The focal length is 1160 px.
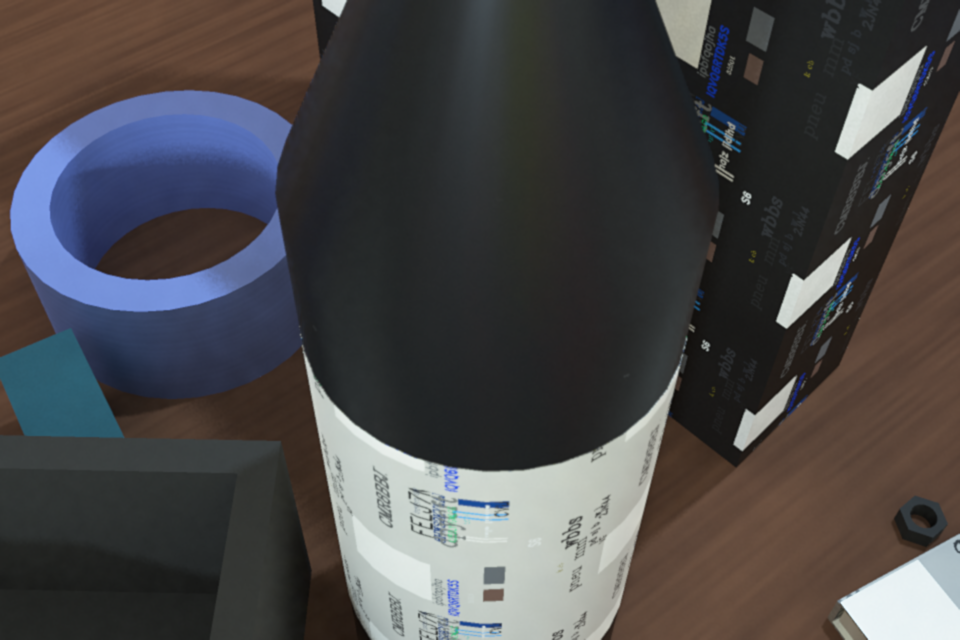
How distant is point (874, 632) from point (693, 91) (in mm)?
163

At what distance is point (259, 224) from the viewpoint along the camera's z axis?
1.451 ft

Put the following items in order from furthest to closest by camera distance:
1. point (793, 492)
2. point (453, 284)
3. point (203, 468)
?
point (793, 492)
point (203, 468)
point (453, 284)

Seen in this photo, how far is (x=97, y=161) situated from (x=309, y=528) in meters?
0.152

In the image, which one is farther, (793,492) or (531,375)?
(793,492)

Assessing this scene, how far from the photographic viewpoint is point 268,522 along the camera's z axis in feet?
0.925

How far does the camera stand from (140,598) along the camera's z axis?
1.136 ft

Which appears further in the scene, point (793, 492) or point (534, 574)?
point (793, 492)

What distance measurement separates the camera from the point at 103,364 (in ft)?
1.264

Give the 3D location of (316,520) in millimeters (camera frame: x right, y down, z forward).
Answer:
(-52, 63, 366)

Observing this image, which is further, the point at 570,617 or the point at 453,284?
the point at 570,617

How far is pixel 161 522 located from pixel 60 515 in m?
0.027

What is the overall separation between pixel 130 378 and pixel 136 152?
0.086 m

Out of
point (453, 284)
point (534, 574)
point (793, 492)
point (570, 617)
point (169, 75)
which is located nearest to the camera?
point (453, 284)

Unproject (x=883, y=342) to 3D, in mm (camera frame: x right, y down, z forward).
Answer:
(143, 8, 411)

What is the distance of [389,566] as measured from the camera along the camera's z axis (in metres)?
0.250

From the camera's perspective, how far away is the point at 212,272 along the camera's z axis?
0.365 meters

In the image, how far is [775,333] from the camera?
0.324 meters

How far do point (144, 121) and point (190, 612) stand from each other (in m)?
0.172

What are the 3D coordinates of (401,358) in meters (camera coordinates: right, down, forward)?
(-0.012, 0.006, 0.184)

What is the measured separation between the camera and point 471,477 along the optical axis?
0.207 m

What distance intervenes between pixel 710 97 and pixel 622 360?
123 mm

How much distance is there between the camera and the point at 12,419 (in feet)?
1.272
